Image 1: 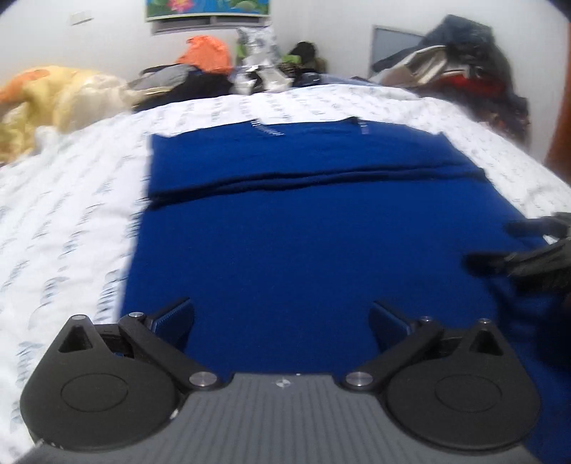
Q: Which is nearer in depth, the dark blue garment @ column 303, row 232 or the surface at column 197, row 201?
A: dark blue garment @ column 303, row 232
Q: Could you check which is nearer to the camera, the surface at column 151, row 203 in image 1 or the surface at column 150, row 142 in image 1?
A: surface at column 151, row 203 in image 1
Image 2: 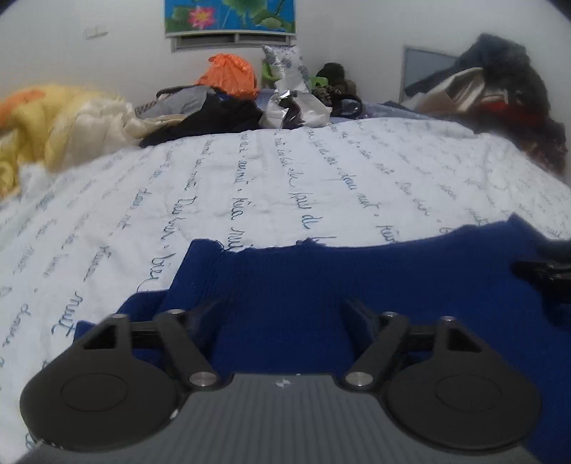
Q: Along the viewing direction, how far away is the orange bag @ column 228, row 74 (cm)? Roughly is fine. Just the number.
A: 117
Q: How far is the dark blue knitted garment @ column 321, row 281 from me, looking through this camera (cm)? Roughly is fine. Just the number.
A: 17
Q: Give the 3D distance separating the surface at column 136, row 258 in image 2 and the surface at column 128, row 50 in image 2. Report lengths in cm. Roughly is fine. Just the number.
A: 205
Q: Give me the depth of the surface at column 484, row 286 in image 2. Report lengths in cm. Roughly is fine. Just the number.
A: 16
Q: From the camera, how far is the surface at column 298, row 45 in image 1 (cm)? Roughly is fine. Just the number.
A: 232
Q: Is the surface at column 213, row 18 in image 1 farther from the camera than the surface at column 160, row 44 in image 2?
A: yes
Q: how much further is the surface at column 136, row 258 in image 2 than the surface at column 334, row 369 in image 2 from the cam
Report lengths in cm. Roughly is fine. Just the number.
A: 9
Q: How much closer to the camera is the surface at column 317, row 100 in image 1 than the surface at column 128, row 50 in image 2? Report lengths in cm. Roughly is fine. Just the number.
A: 74
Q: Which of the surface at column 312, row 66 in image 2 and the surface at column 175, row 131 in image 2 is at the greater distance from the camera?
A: surface at column 312, row 66 in image 2
